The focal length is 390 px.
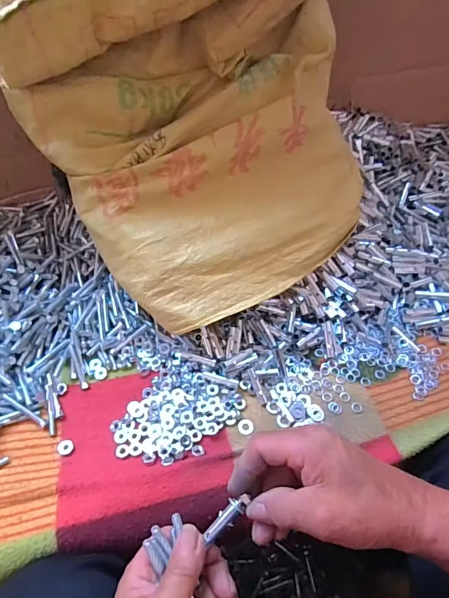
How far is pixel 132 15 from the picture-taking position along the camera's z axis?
34.9cm

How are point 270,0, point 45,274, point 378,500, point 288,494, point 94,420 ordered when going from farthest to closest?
1. point 45,274
2. point 94,420
3. point 270,0
4. point 288,494
5. point 378,500

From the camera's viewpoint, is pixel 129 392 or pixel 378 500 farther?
pixel 129 392

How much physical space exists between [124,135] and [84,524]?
0.409m

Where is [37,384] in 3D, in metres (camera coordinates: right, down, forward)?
(-0.221, 0.101, 0.464)

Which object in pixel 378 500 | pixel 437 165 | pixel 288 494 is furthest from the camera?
pixel 437 165

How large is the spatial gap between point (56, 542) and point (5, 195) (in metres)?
0.469

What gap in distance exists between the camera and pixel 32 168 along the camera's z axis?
1.831 feet

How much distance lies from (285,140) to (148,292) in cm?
23.7

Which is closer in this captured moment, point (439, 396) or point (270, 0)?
point (270, 0)

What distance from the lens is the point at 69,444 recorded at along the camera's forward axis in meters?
0.434

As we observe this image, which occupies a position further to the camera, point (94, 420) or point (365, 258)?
point (365, 258)

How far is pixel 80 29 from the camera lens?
1.178 feet

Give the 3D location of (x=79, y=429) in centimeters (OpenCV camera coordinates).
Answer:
(-16.4, 14.8, 44.4)

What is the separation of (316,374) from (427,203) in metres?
0.325

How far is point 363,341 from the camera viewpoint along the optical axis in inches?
19.75

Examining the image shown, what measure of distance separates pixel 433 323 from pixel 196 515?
37.3 cm

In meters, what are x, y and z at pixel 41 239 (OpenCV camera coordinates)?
(-0.256, -0.083, 0.548)

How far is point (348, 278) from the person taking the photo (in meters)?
0.507

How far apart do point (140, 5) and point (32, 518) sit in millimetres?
486

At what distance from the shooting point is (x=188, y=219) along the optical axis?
1.477 ft

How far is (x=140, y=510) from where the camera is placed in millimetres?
387

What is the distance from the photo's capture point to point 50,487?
1.317ft
